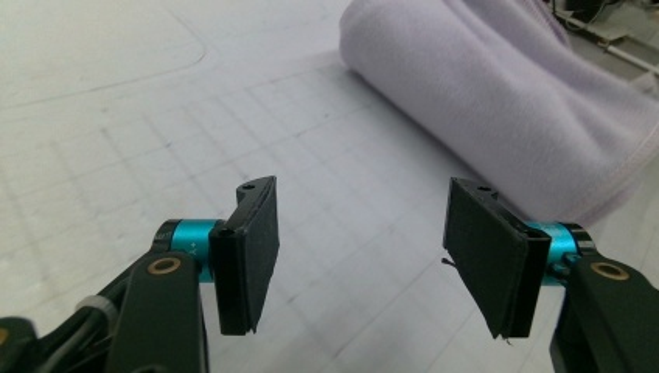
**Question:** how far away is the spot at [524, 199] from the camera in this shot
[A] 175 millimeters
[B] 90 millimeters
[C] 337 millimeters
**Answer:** A

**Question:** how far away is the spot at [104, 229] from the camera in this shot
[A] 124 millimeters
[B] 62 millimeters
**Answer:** A

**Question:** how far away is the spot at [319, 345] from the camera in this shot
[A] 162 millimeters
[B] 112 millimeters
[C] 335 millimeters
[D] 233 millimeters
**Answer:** B

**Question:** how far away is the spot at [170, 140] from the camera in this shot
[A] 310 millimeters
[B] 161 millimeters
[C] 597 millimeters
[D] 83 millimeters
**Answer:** B

